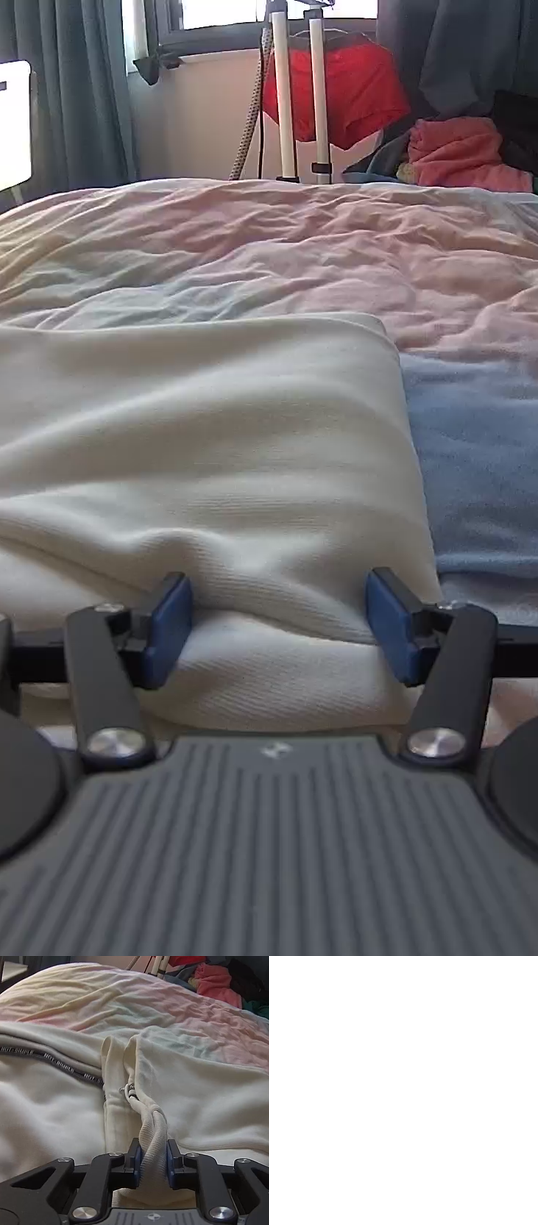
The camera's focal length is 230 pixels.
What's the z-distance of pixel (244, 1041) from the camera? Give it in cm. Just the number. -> 52.2
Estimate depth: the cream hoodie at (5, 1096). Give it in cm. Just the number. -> 18.5
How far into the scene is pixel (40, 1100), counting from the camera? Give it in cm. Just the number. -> 21.6
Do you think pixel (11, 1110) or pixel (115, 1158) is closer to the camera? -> pixel (115, 1158)
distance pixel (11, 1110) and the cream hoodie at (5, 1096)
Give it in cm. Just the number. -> 1.6
